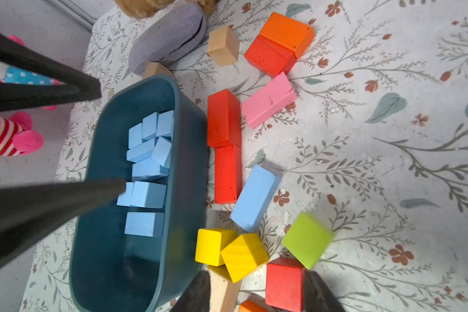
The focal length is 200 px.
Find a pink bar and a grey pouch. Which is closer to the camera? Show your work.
Pink bar: pixel (276, 96), depth ≈ 21.3 cm
Grey pouch: pixel (175, 34), depth ≈ 28.7 cm
Compare the depths: 21.3 < 28.7
Answer: pink bar
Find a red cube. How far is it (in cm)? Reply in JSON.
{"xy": [286, 269], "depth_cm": 16.0}
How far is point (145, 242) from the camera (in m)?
0.28
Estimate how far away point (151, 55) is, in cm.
31.1
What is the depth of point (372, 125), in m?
0.18
